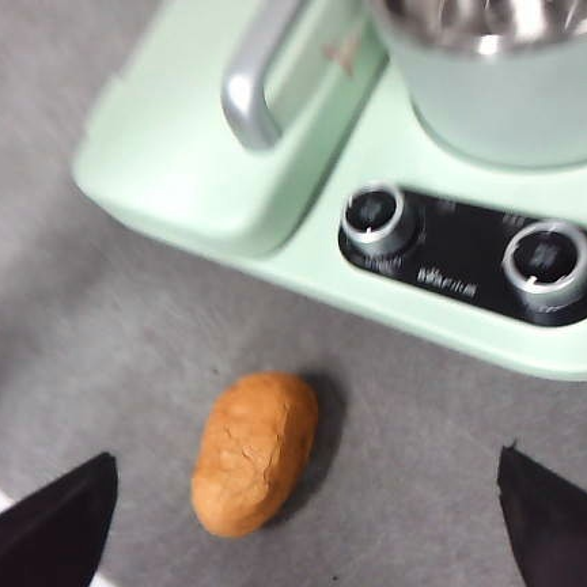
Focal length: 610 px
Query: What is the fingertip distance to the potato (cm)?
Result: approx. 19.8 cm
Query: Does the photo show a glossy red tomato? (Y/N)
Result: N
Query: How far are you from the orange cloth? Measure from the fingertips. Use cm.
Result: No orange cloth in view, so I can't say.
